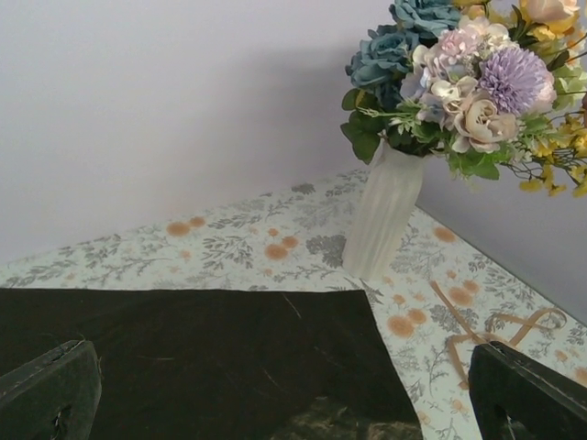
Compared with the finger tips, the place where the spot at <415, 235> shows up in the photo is higher.
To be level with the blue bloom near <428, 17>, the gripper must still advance 39.9 centimetres.
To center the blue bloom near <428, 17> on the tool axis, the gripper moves 15.3 centimetres to the right and 8.9 centimetres up.
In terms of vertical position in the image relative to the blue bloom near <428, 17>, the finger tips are further down.
